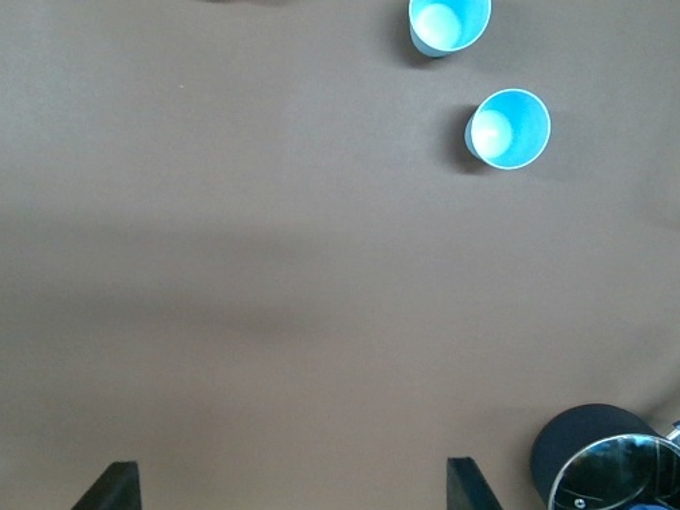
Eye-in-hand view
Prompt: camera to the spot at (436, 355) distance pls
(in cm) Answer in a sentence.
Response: That's 64.6 centimetres.

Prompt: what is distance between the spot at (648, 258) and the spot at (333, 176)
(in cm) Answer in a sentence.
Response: It's about 38.3 centimetres.

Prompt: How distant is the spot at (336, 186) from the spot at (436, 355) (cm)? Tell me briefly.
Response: Estimated: 24.1 centimetres.

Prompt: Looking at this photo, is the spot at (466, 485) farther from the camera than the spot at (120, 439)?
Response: No.

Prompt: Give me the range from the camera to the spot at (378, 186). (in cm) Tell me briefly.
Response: About 61.7 centimetres from the camera.

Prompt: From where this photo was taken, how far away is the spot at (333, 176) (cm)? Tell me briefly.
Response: Roughly 61.6 centimetres from the viewpoint.

